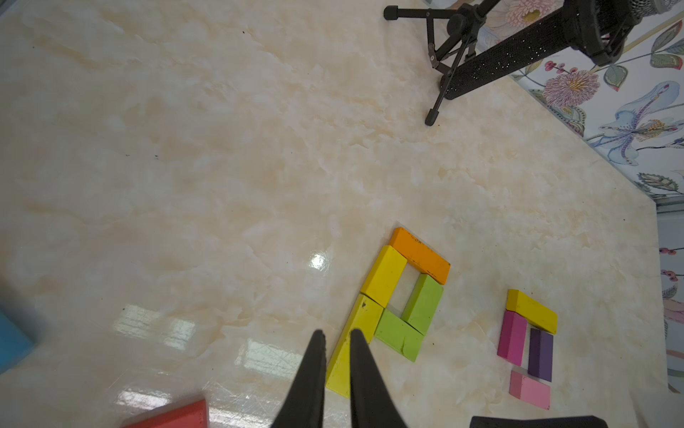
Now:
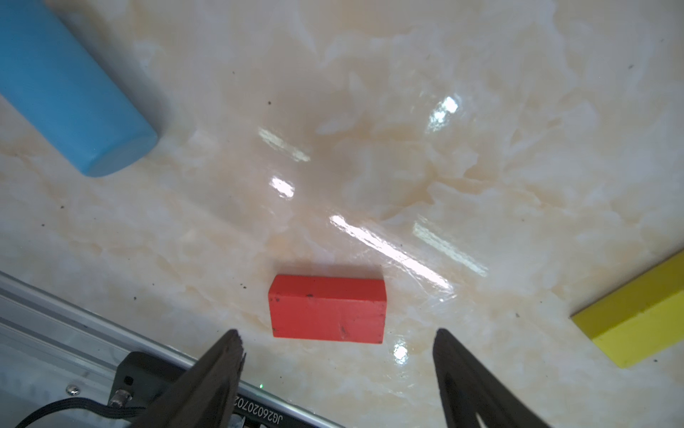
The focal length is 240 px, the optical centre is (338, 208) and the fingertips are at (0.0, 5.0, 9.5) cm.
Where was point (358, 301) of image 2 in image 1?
[183, 418]
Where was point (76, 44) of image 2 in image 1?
out of view
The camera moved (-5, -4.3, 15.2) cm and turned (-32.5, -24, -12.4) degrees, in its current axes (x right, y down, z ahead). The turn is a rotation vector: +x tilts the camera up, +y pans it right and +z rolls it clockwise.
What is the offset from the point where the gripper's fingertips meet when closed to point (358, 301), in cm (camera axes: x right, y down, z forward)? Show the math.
Match in image 1: (183, 418)
Lens distortion: small, but non-square pixels can throw off triangulation
Depth ~ 12.0 cm
Right of the camera ~ 1.0 cm
Down from the camera ~ 4.4 cm
From the fingertips = (right, down, depth) - fingertips = (1.0, 4.4, 12.0) - (0.0, 5.0, 9.5) = (1.0, -0.6, 2.5) cm
If I closed now, would that point be between the fingertips? no
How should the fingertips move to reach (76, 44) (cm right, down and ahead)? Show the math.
Match in image 1: out of view, so can't triangulate
Depth ~ 8.9 cm
Right of the camera ~ -9.7 cm
Down from the camera ~ -5.7 cm
From the fingertips = (right, down, depth) - fingertips = (-9.7, -5.7, 8.9) - (0.0, 5.0, 9.5) = (-9.7, -10.7, -0.6) cm
If I closed now, would that point be between the fingertips? no
